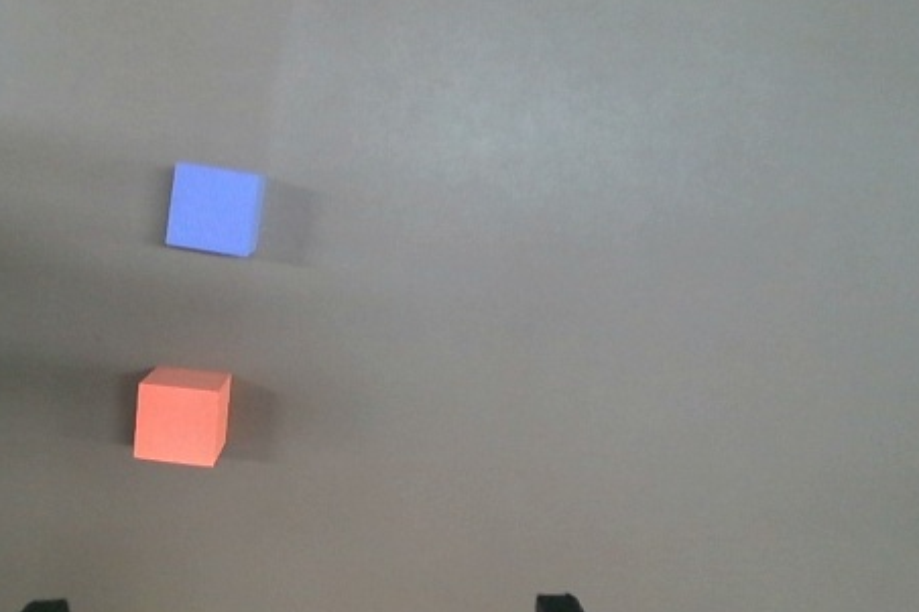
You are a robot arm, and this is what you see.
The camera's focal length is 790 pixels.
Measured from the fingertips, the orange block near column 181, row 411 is 447 millimeters away.
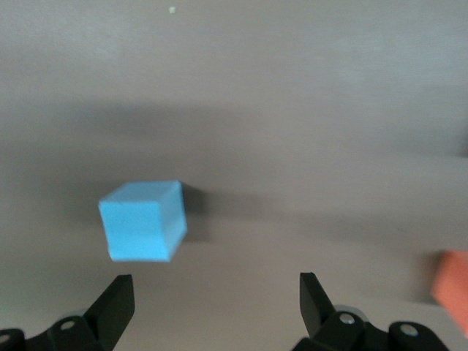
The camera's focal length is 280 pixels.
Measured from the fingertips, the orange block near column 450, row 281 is 261 millimeters away.
